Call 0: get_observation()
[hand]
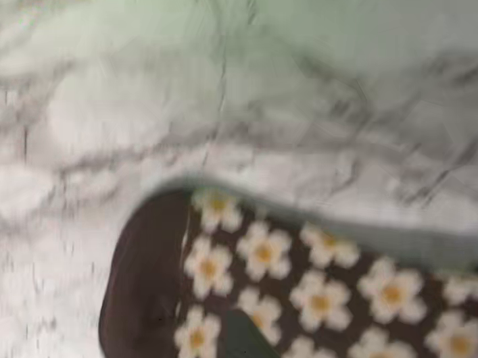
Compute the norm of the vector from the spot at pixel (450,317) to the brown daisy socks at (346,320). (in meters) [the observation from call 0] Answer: 0.037
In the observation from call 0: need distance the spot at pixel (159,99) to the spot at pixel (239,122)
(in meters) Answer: 0.041
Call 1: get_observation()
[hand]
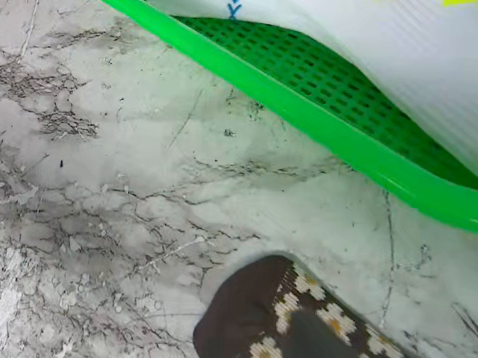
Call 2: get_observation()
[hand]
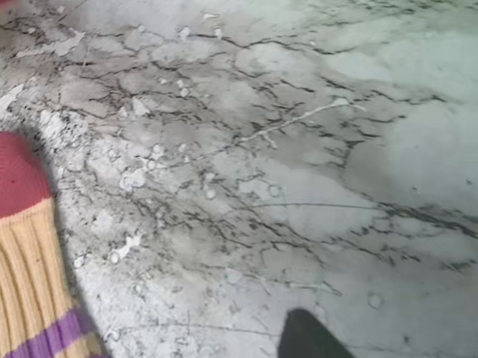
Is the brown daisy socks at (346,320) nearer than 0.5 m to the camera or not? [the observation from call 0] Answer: Yes.
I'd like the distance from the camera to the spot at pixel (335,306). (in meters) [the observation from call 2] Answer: 0.221
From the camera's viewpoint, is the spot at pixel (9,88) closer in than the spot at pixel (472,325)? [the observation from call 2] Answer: No.
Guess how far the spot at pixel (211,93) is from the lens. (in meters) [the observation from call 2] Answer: 0.247
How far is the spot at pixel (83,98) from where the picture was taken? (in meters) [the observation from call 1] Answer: 0.404
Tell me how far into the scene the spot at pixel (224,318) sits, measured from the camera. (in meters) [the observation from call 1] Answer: 0.322
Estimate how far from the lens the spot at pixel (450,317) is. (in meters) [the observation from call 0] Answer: 0.224
